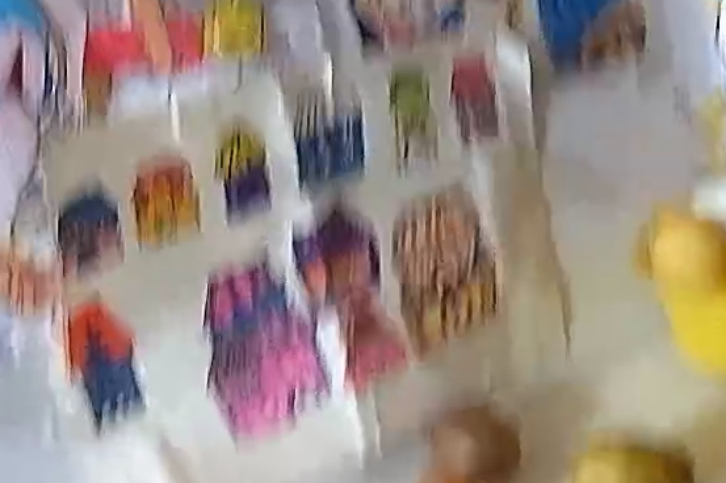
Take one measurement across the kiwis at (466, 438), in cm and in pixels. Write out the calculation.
True size ~ 6.3 cm
Endpoints: (432, 428), (521, 456)
Size in pixels = sqrt((521 - 432)**2 + (456 - 428)**2) = 93 px
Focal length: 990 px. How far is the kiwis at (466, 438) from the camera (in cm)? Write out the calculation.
Depth = focal length * true size / size in pixels = 990 * 6.3 / 93 = 67.1 cm
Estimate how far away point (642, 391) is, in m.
0.71
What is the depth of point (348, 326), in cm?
64.8
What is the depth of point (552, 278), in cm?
73.7
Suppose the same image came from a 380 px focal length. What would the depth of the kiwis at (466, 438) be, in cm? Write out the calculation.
Depth = focal length * true size / size in pixels = 380 * 6.3 / 93 = 25.7 cm
